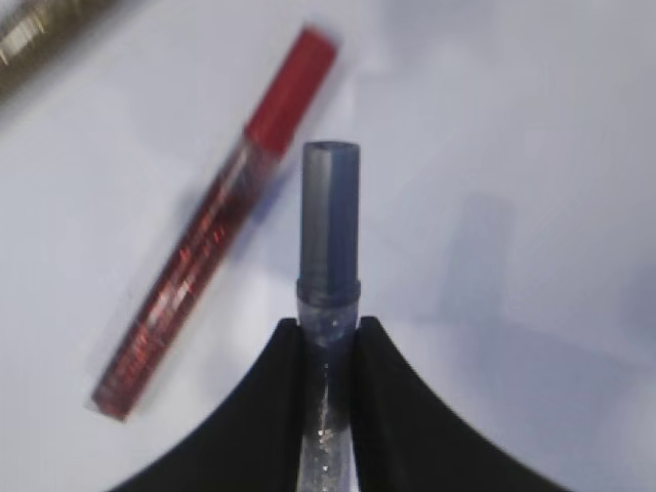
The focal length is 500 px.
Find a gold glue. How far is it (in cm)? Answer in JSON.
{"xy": [36, 29], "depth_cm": 16.0}
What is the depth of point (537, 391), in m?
0.173
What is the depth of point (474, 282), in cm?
16.9
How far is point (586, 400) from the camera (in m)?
0.172
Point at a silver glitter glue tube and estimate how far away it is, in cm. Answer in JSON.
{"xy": [330, 220], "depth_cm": 9.7}
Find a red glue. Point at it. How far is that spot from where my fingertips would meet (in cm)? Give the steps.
Where the fingertips would meet: at (325, 332), depth ~ 12.1 cm
Red glue: at (205, 273), depth ~ 16.5 cm
Forward = object depth - fingertip depth = 16.5 - 12.1 = 4.4 cm
Right of the fingertips ~ -4.0 cm
Down from the fingertips ~ -1.0 cm
Straight-line distance = sqrt(forward**2 + right**2 + down**2) = sqrt(4.4**2 + (-4.0)**2 + (-1.0)**2) = 6.0 cm
